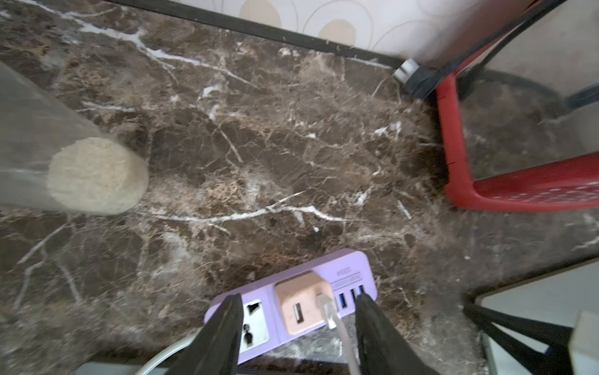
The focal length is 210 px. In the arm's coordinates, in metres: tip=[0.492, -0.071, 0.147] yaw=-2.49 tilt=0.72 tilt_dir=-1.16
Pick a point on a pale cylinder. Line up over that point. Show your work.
Pale cylinder: pixel (94, 175)
Going straight down, the gripper lands at: (270, 267)
Error right in the picture ~ -0.129 m
Error up in the picture ~ 0.067 m
Picture right, in the arm's axes = (cos(yaw), sin(yaw)) = (cos(-2.49), sin(-2.49)) = (-0.795, -0.606)
Picture up, in the arm's axes = (-sin(yaw), cos(yaw)) = (0.606, -0.795)
Move = error right * picture right + error up * picture up = -0.129 * (-0.795, -0.606) + 0.067 * (0.606, -0.795) = (0.143, 0.025) m
Goal = tip + move = (0.492, -0.071) + (0.143, 0.025) = (0.635, -0.046) m
Distance to move = sqrt(0.143**2 + 0.025**2) = 0.145 m
Lined up before the move (within 0.02 m)? 0.145 >= 0.02, so no
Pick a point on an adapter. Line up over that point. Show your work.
Adapter: pixel (303, 305)
Going straight down, the gripper lands at: (270, 267)
Error right in the picture ~ 0.017 m
Error up in the picture ~ -0.016 m
Picture right, in the arm's axes = (cos(yaw), sin(yaw)) = (cos(-2.49), sin(-2.49)) = (-0.795, -0.606)
Picture up, in the arm's axes = (-sin(yaw), cos(yaw)) = (0.606, -0.795)
Move = error right * picture right + error up * picture up = 0.017 * (-0.795, -0.606) + (-0.016) * (0.606, -0.795) = (-0.023, 0.002) m
Goal = tip + move = (0.492, -0.071) + (-0.023, 0.002) = (0.469, -0.069) m
Distance to move = sqrt((-0.023)**2 + 0.002**2) = 0.023 m
Lined up before the move (within 0.02 m)? 0.023 >= 0.02, so no
